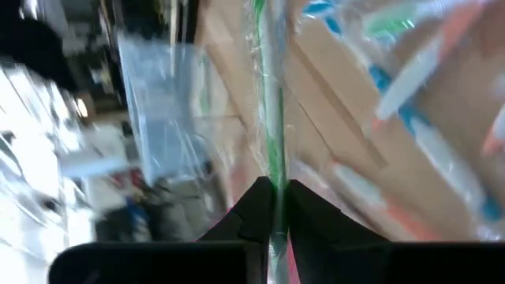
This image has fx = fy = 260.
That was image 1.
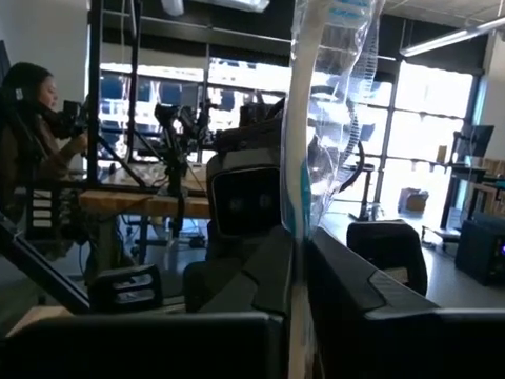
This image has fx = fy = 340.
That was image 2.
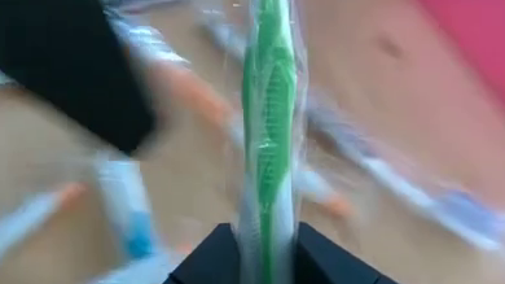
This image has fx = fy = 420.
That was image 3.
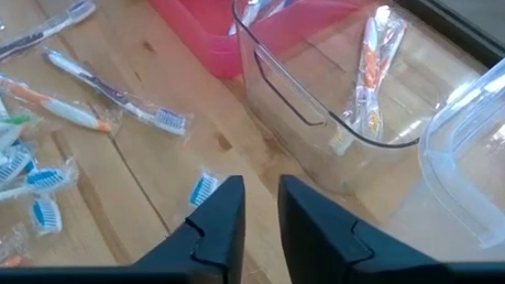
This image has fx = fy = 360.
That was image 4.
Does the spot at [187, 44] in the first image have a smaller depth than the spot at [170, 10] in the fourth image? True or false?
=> False.
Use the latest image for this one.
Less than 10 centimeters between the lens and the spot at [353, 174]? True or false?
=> False.
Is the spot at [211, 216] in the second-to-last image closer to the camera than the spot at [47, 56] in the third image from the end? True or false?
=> True.
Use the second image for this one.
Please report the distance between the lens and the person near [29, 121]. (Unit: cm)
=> Approx. 151 centimeters.
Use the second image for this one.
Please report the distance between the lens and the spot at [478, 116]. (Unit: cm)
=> Approx. 425 centimeters.
